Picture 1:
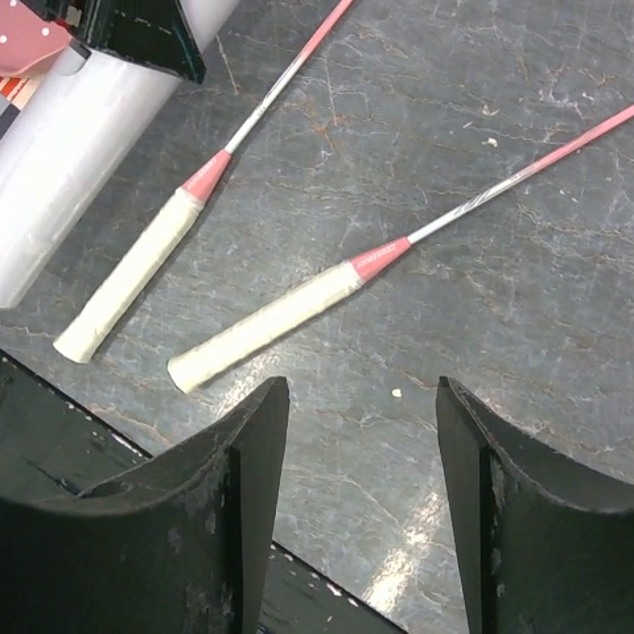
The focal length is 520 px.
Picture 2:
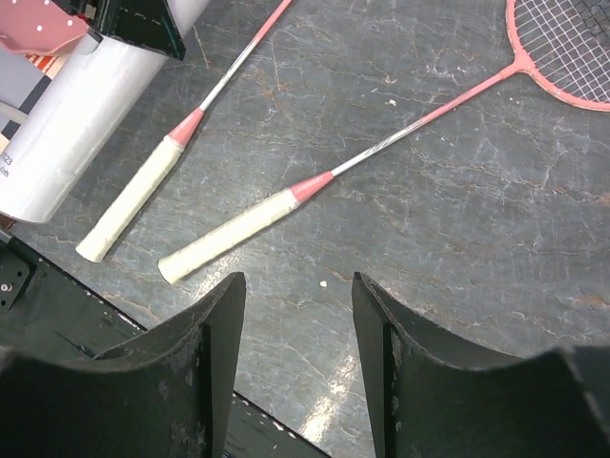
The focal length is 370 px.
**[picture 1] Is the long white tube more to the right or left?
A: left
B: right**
A

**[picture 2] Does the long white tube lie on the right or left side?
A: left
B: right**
A

